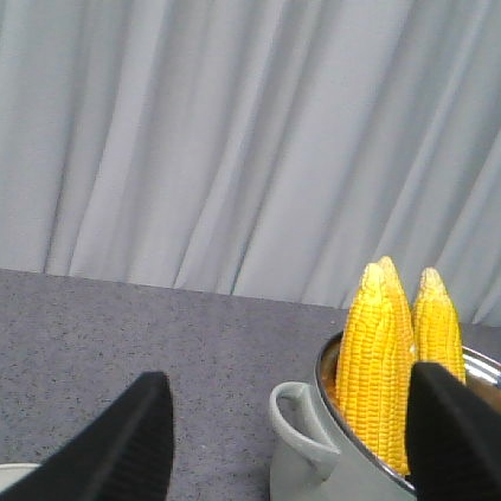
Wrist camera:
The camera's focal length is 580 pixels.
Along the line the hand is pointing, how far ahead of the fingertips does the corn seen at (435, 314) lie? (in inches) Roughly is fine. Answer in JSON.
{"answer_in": 14}

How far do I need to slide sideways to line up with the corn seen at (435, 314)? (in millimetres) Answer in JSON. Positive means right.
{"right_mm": 137}

